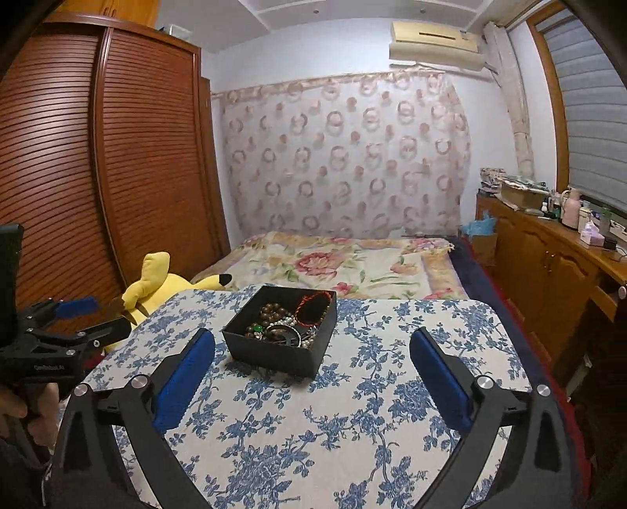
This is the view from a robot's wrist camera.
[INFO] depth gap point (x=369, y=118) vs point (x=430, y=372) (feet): 5.5
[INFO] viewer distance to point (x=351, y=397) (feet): 0.8
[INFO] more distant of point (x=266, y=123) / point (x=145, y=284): point (x=266, y=123)
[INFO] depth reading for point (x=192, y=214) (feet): 4.0
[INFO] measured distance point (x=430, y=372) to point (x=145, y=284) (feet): 2.6
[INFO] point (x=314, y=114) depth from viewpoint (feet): 6.1
